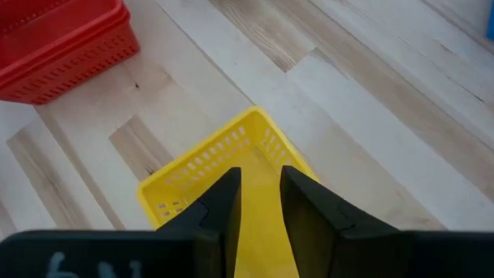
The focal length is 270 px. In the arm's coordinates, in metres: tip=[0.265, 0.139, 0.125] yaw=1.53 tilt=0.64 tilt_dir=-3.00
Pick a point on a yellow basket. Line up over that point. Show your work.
Yellow basket: pixel (249, 146)
Where the gripper would land: (268, 193)
Offset right in the picture: about -0.016 m
Offset up in the picture: about 0.042 m
Picture right, in the arm's axes = (cos(yaw), sin(yaw)) = (cos(1.53), sin(1.53)) = (0.041, 0.999)
Picture up, in the arm's axes = (-sin(yaw), cos(yaw)) = (-0.999, 0.041)
Move = offset right * picture right + offset up * picture up = -0.016 * (0.041, 0.999) + 0.042 * (-0.999, 0.041) = (-0.043, -0.014) m
Goal = tip + move = (0.265, 0.139) + (-0.043, -0.014) = (0.222, 0.125) m
Length of the move = sqrt((-0.043)^2 + (-0.014)^2) = 0.045 m
Lined up already (within 0.02 m)? 0.045 >= 0.02, so no
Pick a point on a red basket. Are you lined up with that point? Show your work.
Red basket: pixel (32, 42)
Where the gripper would land: (268, 193)
Offset right in the picture: about -0.259 m
Offset up in the picture: about 0.168 m
Picture right, in the arm's axes = (cos(yaw), sin(yaw)) = (cos(1.53), sin(1.53)) = (0.041, 0.999)
Picture up, in the arm's axes = (-sin(yaw), cos(yaw)) = (-0.999, 0.041)
Move = offset right * picture right + offset up * picture up = -0.259 * (0.041, 0.999) + 0.168 * (-0.999, 0.041) = (-0.178, -0.252) m
Goal = tip + move = (0.265, 0.139) + (-0.178, -0.252) = (0.087, -0.113) m
Length of the move = sqrt((-0.178)^2 + (-0.252)^2) = 0.309 m
Lined up (within 0.02 m)? 0.309 >= 0.02, so no
